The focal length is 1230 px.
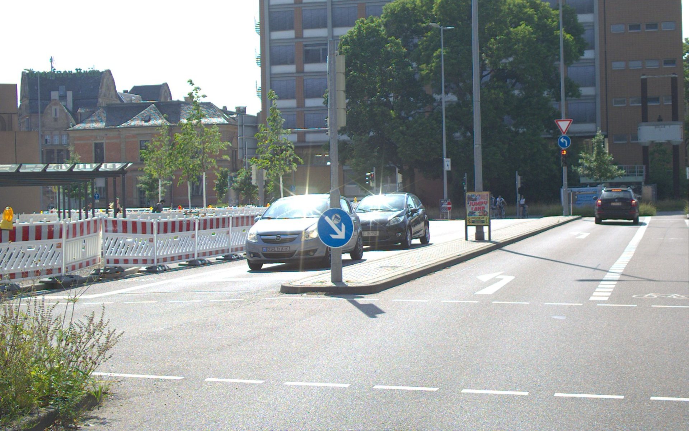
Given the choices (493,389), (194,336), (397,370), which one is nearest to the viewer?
(493,389)

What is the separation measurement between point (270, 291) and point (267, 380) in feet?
30.2

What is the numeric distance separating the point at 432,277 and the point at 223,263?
24.6 feet

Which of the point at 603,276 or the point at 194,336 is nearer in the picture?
the point at 194,336

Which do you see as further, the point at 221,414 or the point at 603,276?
the point at 603,276

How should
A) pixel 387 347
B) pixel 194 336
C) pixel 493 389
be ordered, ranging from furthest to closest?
pixel 194 336
pixel 387 347
pixel 493 389

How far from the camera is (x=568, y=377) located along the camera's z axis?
10109 millimetres

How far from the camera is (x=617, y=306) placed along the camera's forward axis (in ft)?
52.2

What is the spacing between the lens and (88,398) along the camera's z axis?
26.3 ft

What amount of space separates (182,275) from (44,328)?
1559 centimetres

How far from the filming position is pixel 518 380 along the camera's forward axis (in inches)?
392

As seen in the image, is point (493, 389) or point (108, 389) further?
point (493, 389)

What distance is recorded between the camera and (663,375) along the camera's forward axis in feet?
33.2

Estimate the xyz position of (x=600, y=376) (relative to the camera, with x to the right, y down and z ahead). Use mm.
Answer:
(2118, 1346, 10073)

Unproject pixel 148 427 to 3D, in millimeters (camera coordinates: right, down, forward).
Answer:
(-1240, 1379, 7889)

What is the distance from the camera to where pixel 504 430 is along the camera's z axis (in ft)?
25.8

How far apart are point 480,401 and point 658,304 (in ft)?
25.5

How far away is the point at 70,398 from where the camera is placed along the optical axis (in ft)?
26.1

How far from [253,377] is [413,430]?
2549 millimetres

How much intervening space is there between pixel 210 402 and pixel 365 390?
1218 mm

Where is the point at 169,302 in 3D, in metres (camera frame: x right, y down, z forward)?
(-2.46, 1.29, 17.53)

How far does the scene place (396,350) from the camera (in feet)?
38.5

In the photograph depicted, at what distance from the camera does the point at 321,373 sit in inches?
405
